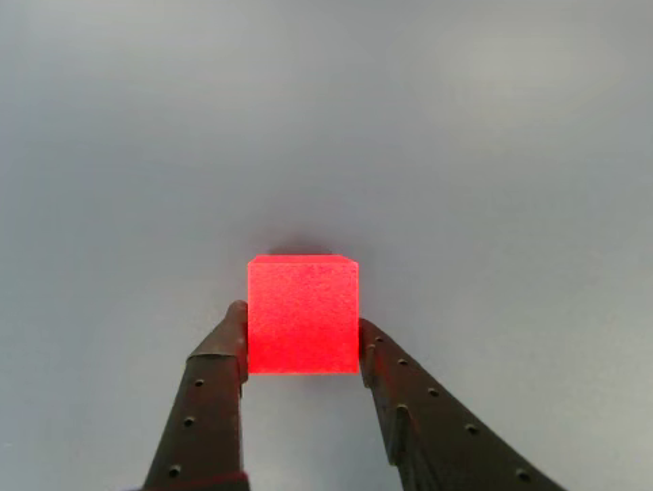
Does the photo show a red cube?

yep

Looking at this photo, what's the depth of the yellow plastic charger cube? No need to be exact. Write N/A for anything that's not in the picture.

N/A

